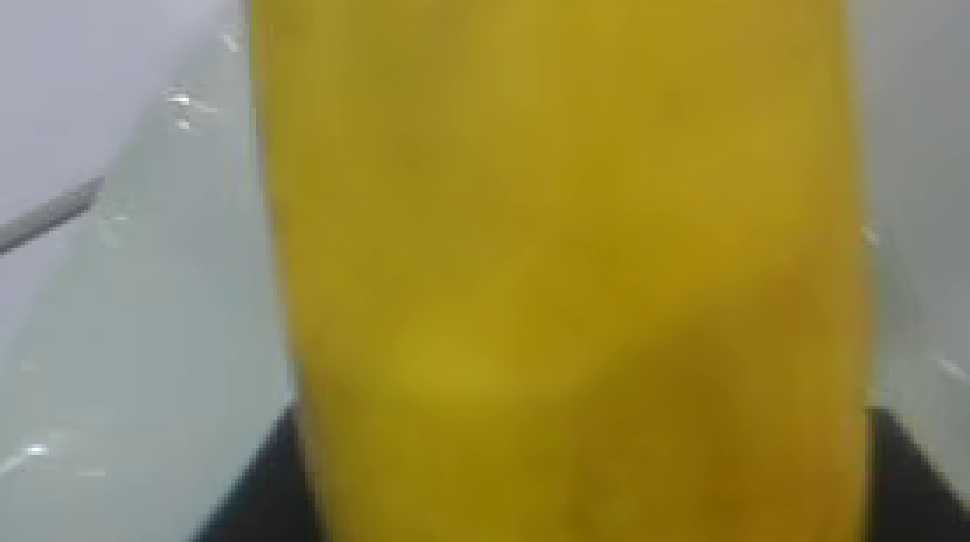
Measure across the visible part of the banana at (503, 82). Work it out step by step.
Physical span ≈ 2.9 cm
Edges: (261, 127), (843, 20)
Span in pixels = √((843 - 261)² + (127 - 20)²) = 592 px
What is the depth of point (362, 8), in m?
0.078
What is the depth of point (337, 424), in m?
0.086
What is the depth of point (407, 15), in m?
0.077
